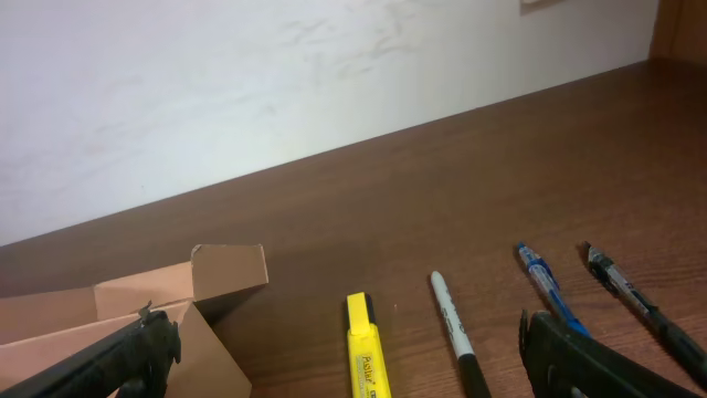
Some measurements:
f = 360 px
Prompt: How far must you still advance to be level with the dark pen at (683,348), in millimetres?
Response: 90 mm.

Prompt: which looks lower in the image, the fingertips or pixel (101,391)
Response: Pixel (101,391).

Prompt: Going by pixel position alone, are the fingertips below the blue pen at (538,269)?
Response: Yes.

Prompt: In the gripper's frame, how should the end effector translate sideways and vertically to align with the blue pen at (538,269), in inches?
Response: Right by 6.0 in, then down by 4.1 in.

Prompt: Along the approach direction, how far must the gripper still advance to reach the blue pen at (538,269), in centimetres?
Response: 17.1 cm.

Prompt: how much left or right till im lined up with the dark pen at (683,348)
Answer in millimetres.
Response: Right by 204 mm.

